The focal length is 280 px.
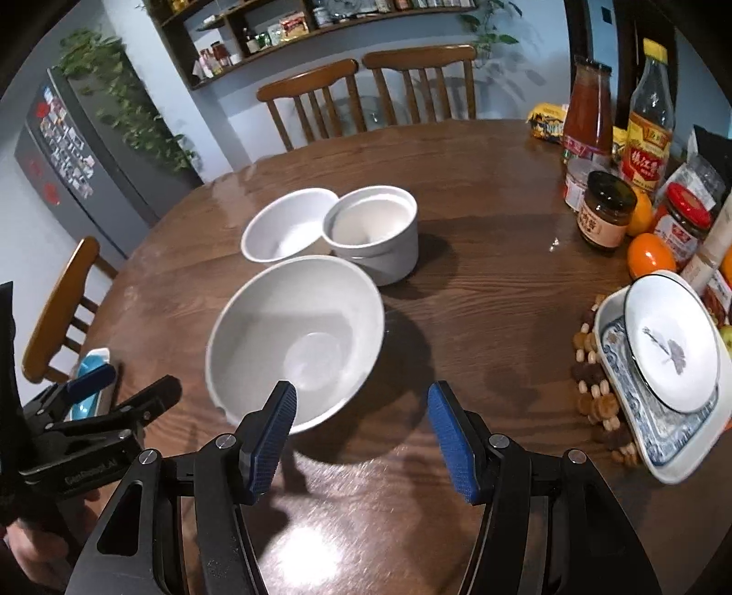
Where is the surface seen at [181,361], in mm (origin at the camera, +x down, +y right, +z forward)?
(58, -218, 283)

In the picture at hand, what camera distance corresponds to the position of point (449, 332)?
0.725ft

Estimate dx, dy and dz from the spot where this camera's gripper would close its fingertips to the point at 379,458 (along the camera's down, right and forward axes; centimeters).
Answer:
(6.6, 1.1, 5.2)

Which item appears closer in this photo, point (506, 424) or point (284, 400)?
point (284, 400)

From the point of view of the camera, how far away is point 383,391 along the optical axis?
209mm

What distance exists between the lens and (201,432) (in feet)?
0.74

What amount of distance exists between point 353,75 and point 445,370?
3.764 ft

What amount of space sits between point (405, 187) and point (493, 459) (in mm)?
348

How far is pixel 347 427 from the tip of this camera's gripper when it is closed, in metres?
0.09

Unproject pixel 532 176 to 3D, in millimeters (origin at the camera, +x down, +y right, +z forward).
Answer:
(-189, 233, 305)

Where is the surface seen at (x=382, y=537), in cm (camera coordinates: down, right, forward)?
(15.3, 1.3, 14.8)

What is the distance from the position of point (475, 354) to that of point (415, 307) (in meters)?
0.07

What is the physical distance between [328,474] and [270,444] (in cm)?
12.6

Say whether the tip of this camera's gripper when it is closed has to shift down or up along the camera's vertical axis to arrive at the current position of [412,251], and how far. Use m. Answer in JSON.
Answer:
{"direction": "up", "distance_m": 0.090}

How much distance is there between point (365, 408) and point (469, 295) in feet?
0.43

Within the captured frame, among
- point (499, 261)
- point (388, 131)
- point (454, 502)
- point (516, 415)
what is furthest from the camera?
point (388, 131)

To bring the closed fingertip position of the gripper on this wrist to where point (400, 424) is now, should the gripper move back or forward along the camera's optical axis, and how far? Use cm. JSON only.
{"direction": "forward", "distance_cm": 6.2}

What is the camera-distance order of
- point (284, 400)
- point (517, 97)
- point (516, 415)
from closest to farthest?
point (284, 400)
point (516, 415)
point (517, 97)

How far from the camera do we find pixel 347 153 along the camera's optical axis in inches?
17.91

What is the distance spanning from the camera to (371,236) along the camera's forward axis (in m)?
0.27

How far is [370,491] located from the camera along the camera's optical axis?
0.17 m

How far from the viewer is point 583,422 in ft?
0.49

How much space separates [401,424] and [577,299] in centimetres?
19.1

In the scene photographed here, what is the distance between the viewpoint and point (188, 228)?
0.48 meters

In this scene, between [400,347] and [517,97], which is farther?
[517,97]

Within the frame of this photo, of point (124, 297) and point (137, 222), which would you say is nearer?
point (124, 297)

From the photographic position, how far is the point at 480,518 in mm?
139
